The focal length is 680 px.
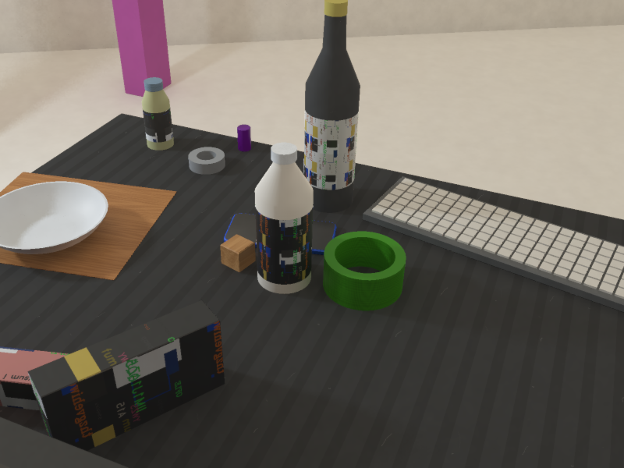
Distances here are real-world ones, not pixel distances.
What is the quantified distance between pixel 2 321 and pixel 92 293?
10.6cm

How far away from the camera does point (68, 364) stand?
24.55 inches

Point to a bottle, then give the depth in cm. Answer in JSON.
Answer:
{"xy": [331, 117], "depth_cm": 92.4}

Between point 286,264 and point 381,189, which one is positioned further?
point 381,189

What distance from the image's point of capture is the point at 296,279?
84.9 cm

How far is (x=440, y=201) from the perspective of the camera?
40.00 inches

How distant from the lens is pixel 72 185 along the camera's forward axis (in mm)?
995

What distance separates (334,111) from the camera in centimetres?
91.9

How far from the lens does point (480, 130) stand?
2.715 metres

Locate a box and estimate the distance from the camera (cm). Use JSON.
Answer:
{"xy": [130, 377], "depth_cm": 64.3}

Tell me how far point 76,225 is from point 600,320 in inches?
27.83

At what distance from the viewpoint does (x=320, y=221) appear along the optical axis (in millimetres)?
977

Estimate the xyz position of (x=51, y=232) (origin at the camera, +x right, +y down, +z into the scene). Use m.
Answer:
(-0.364, -0.002, 0.947)

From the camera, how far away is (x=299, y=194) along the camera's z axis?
787 millimetres

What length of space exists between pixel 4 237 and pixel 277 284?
38.7cm

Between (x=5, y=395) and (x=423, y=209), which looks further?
(x=423, y=209)

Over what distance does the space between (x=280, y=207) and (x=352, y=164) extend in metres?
0.236

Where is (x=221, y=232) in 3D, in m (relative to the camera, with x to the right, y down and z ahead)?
(-0.128, -0.003, 0.965)

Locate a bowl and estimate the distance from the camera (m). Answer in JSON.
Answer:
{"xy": [49, 216], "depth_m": 0.980}

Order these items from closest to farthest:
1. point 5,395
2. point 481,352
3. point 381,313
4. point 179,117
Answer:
1. point 5,395
2. point 481,352
3. point 381,313
4. point 179,117
